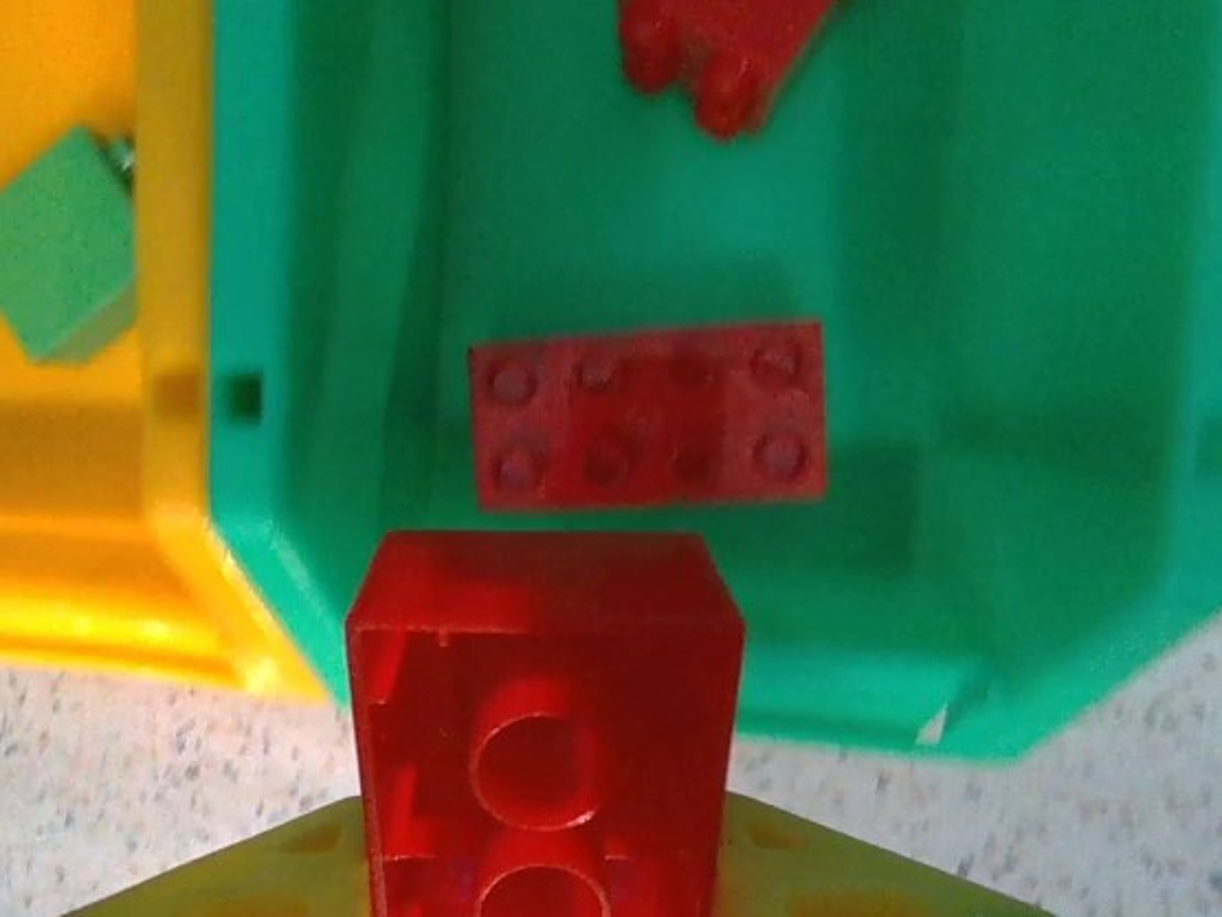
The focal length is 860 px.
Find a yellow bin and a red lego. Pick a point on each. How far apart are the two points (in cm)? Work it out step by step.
Yellow bin: pixel (16, 504), depth ≈ 19.7 cm
Red lego: pixel (543, 678), depth ≈ 7.0 cm
Gap in the image plane ≈ 12.1 cm
Depth gap = 19.7 − 7.0 = 12.7 cm
Straight-line distance = √(gap in the image plane² + depth gap²) = √(12.1² + 12.7²) = 17.5 cm
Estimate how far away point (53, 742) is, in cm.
21.0
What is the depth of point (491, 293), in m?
0.175
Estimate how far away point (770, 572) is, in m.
0.173
